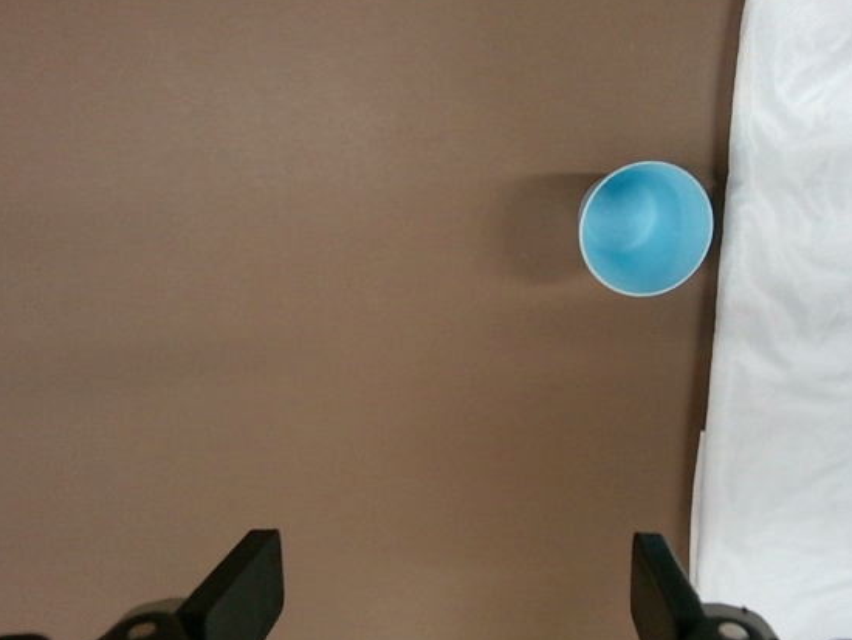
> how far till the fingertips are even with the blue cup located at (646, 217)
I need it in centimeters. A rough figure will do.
27 centimeters
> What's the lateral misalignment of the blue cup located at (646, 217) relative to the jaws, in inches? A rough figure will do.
Right 5 inches
